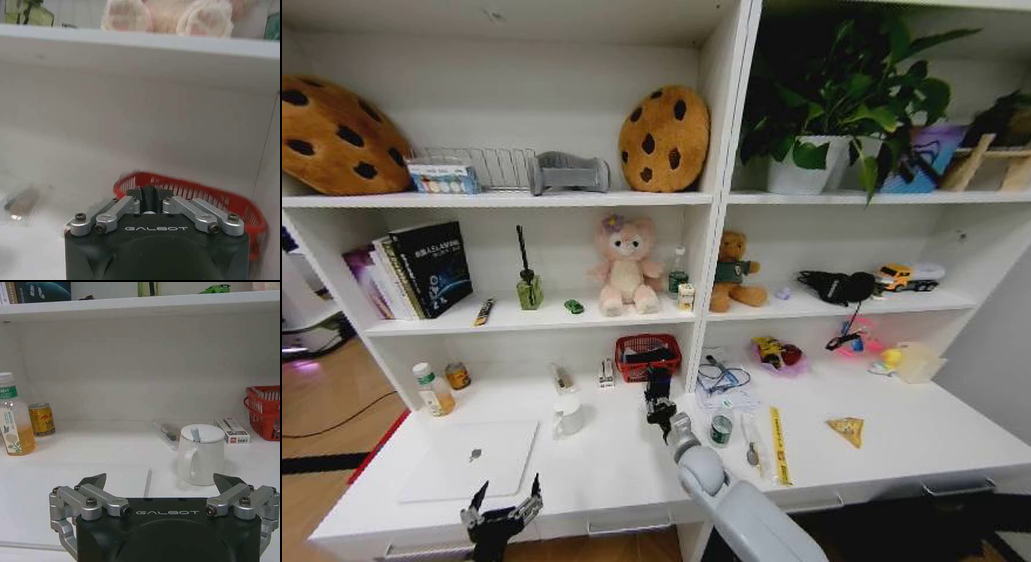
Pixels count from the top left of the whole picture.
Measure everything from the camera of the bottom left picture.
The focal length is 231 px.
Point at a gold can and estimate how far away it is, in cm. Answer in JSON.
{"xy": [41, 419], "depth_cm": 66.8}
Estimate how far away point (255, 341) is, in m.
0.678
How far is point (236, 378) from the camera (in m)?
0.722
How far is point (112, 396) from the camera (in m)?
0.777
